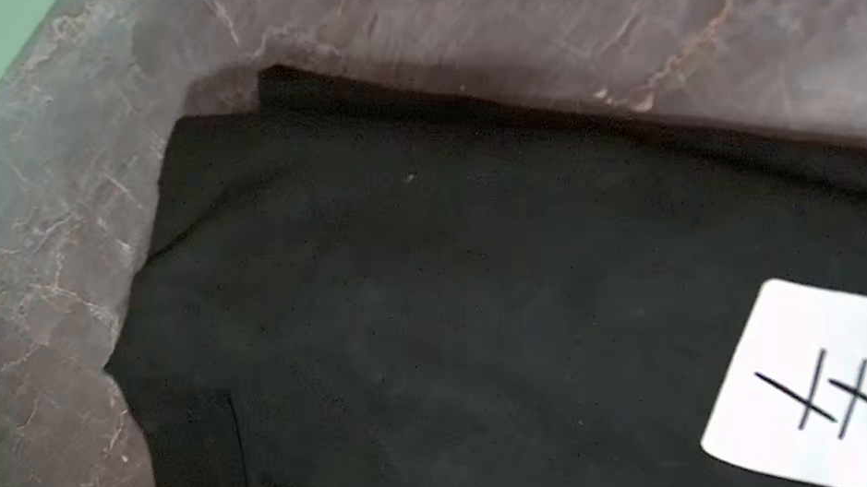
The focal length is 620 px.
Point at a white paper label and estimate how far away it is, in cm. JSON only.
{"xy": [847, 364], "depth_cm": 15.5}
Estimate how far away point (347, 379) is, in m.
0.19
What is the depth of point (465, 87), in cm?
16.3
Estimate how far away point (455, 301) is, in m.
0.17
